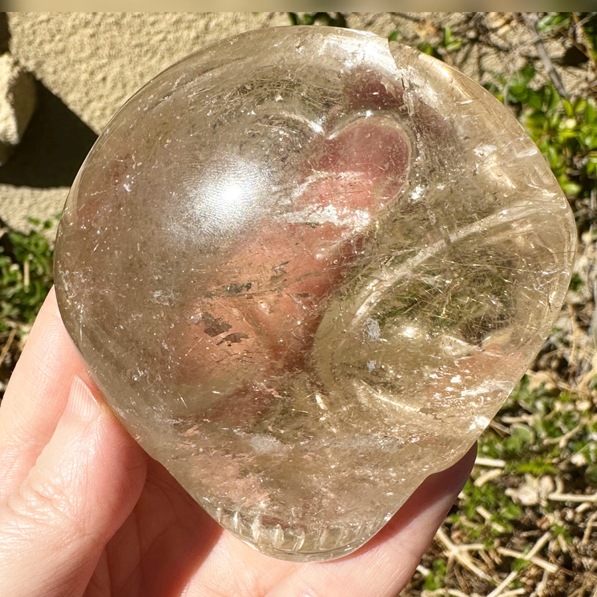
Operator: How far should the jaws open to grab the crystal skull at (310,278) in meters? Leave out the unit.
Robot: 0.09
